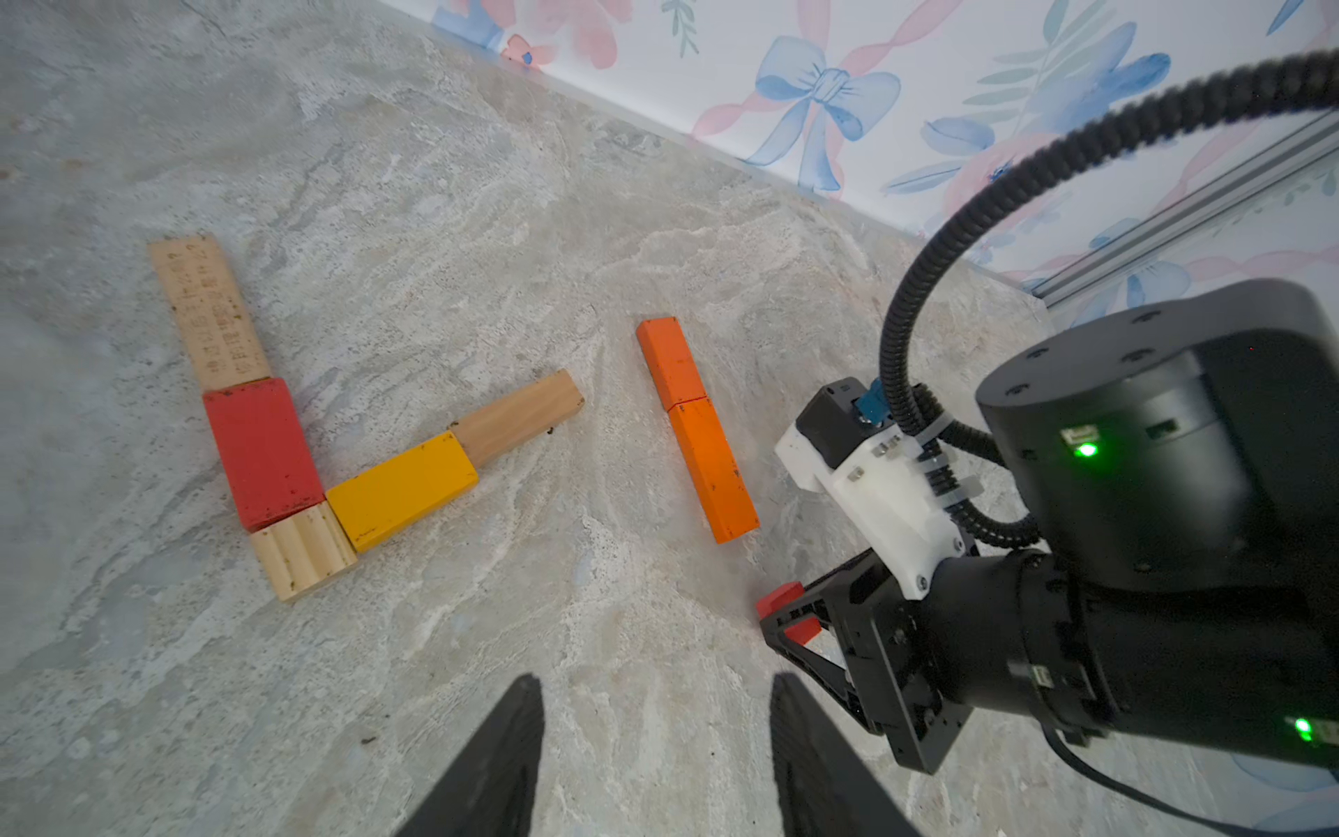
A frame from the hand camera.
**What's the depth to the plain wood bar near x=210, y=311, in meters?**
about 0.215 m

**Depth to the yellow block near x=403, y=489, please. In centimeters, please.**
about 22.4 cm

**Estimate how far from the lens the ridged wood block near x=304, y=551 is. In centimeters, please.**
about 20.0 cm

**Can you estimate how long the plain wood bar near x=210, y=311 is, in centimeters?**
about 7.5 cm

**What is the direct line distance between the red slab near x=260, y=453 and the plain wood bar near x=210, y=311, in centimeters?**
about 6.9 cm

